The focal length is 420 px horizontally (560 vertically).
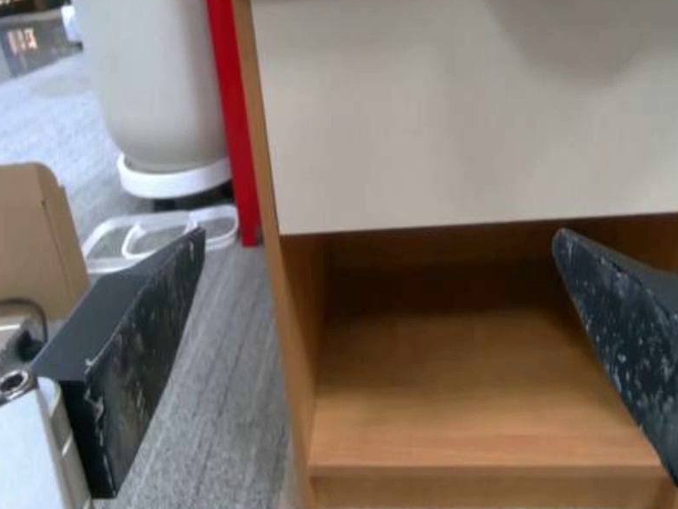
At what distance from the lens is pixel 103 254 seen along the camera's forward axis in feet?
3.001

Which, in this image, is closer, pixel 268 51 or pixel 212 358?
pixel 268 51

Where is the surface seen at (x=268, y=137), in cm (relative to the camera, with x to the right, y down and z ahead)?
(-5.1, -6.4, 30.6)

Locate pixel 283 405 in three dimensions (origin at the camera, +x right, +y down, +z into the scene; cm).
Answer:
(-7.8, 15.7, 59.5)

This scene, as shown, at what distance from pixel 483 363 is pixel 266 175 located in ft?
1.116

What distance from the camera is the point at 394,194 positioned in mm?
317

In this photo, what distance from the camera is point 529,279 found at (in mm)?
629

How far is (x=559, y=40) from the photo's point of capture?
265mm

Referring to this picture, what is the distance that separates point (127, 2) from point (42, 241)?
14.90 inches

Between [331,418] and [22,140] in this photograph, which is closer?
[331,418]

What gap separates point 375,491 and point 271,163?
11.47 inches

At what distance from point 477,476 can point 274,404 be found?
0.942ft

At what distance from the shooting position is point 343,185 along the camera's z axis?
317 mm

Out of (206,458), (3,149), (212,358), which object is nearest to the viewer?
(206,458)

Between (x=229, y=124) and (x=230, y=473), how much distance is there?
494 mm

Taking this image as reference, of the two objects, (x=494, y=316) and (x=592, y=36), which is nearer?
(x=592, y=36)

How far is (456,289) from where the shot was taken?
0.628 metres

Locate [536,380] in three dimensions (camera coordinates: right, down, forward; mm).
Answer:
(230, 110, 493)

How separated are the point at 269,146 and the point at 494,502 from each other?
360 millimetres

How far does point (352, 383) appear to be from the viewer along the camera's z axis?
51.2 centimetres

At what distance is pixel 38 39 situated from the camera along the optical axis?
12.650 ft

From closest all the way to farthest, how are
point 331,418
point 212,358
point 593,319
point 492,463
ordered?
point 593,319 → point 492,463 → point 331,418 → point 212,358

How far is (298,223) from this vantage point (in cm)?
33.3
